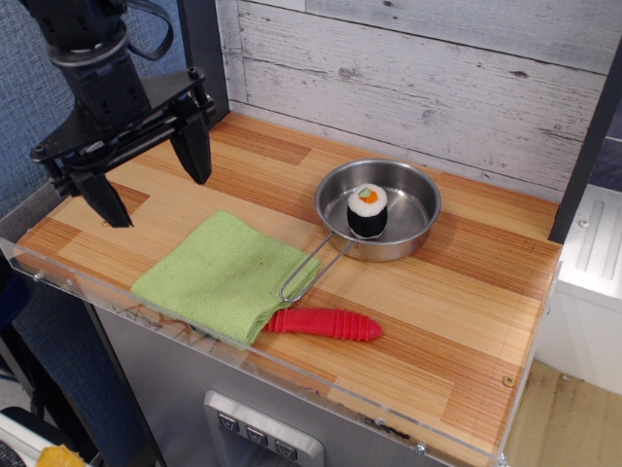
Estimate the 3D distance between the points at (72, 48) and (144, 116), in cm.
5.1
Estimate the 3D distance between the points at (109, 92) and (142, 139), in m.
0.041
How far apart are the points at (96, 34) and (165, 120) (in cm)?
7.5
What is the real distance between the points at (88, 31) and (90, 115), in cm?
6.0
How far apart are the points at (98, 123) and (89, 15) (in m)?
0.061
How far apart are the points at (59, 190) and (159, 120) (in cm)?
6.7
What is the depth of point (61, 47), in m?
0.275
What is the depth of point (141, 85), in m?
0.304
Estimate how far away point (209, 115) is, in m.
0.349
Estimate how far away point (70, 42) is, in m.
0.273
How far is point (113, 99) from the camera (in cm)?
29.8
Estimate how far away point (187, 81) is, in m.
0.328
